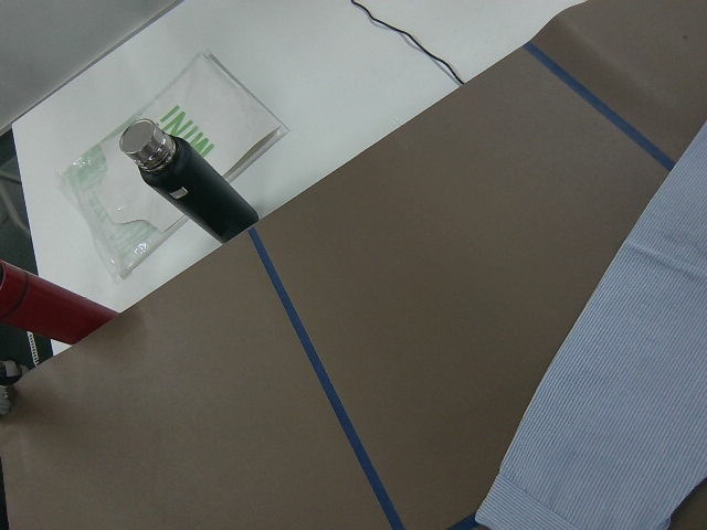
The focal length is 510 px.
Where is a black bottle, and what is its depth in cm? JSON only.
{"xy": [172, 168], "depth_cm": 59.9}
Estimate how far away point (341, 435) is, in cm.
49.7
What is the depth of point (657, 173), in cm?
50.0
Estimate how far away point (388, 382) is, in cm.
50.3
